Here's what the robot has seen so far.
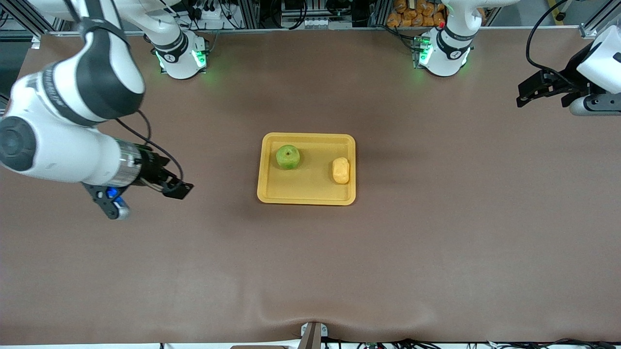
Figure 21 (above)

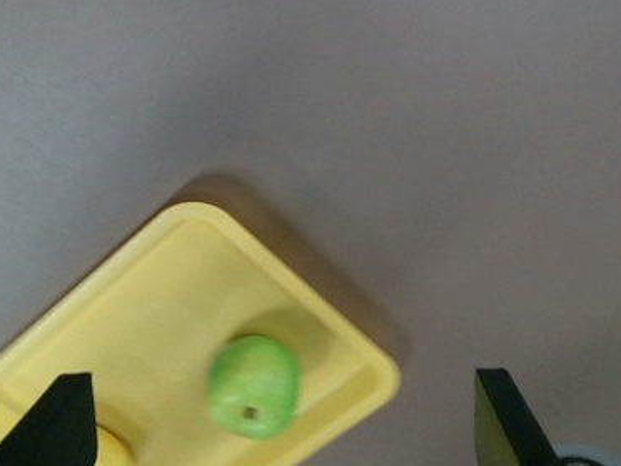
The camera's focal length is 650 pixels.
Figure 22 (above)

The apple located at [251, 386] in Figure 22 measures 7.6 cm across.
